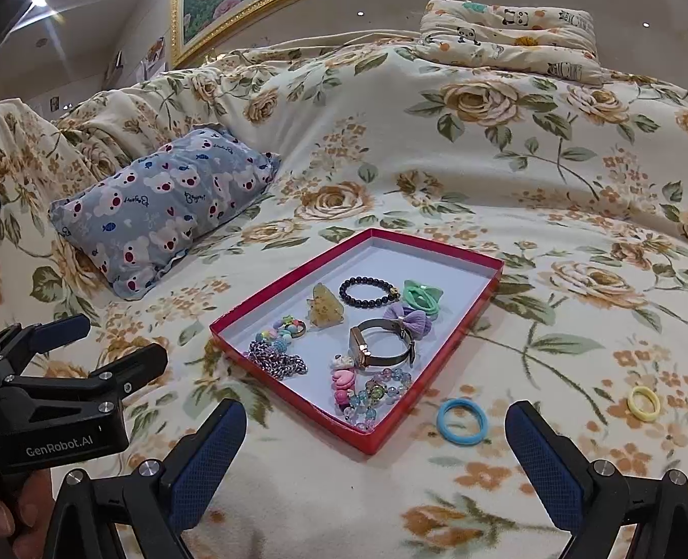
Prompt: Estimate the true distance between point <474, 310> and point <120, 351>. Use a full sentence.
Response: Going straight from point <474, 310> to point <120, 351> covers 49.0 cm.

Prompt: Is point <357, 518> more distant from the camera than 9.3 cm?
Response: Yes.

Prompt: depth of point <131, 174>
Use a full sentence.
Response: In this image, the depth of point <131, 174> is roughly 55.3 cm.

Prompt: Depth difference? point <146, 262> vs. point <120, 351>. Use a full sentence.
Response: The depth of point <146, 262> minus the depth of point <120, 351> comes out to 17.2 cm.

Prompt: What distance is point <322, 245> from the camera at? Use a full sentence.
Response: Relative to the camera, point <322, 245> sits at a depth of 55.9 cm.

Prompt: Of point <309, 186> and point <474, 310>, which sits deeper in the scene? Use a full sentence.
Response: When point <309, 186> and point <474, 310> are compared by camera distance, the farther is point <309, 186>.

